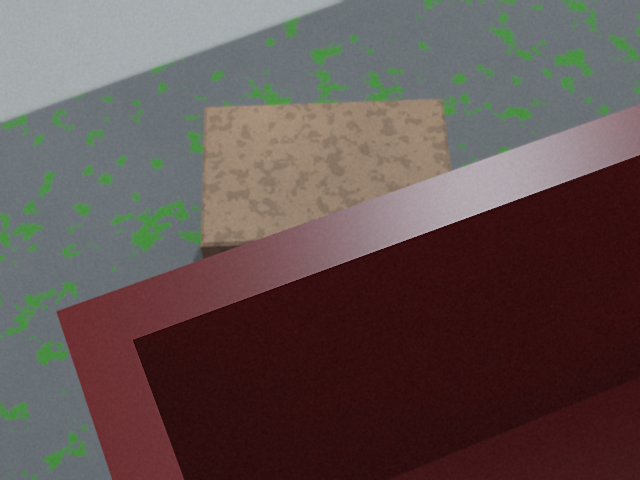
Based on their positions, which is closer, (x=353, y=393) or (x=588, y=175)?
(x=588, y=175)

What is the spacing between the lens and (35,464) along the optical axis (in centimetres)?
30.7

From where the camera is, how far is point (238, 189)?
0.300 meters

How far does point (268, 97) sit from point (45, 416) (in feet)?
0.415

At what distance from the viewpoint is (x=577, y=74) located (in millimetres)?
378

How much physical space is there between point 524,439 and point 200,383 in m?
0.122

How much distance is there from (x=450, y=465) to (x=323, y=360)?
0.089m

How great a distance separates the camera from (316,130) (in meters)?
0.311

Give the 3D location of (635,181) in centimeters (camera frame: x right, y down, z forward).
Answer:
(6.0, -1.1, 21.9)

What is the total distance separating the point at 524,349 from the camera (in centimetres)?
26.5

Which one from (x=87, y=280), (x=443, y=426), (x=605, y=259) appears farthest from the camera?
(x=87, y=280)

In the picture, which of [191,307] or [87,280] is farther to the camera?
[87,280]

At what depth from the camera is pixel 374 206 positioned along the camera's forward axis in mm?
206

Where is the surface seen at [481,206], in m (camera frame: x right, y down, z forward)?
(0.029, -0.006, 0.205)

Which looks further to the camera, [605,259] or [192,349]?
[605,259]

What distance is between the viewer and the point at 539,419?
309 millimetres

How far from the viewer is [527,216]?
0.698ft

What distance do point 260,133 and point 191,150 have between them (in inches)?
2.30

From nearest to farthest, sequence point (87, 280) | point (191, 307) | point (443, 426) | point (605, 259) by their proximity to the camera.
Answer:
point (191, 307) → point (605, 259) → point (443, 426) → point (87, 280)

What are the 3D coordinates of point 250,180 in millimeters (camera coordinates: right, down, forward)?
(-18, -16, 302)

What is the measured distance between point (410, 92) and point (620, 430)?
130mm

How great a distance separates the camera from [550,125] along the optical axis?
366mm
